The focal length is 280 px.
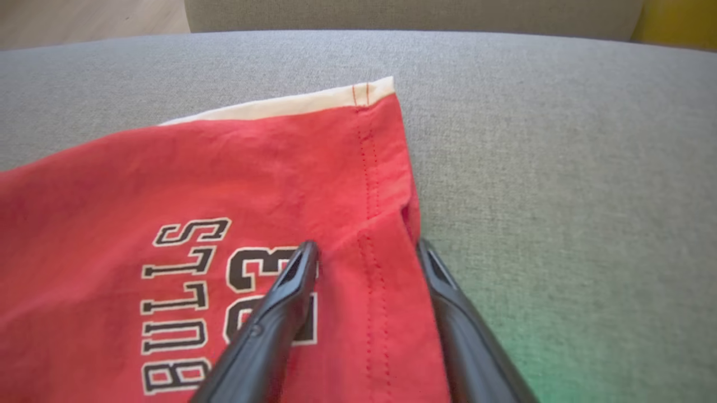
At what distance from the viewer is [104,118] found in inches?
7.10

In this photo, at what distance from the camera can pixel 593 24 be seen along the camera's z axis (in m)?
0.288

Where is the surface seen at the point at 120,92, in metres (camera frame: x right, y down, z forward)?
(-0.166, -0.092, 0.185)

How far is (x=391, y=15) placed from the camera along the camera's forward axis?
1.029 ft

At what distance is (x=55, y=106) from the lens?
0.651 ft

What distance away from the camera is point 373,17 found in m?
0.317

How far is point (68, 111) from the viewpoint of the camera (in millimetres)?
192

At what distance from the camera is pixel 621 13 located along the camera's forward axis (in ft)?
0.911

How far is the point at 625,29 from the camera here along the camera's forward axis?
0.287 meters

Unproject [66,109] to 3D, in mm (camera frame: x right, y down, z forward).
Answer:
(-217, -85, 194)

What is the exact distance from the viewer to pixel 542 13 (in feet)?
0.945
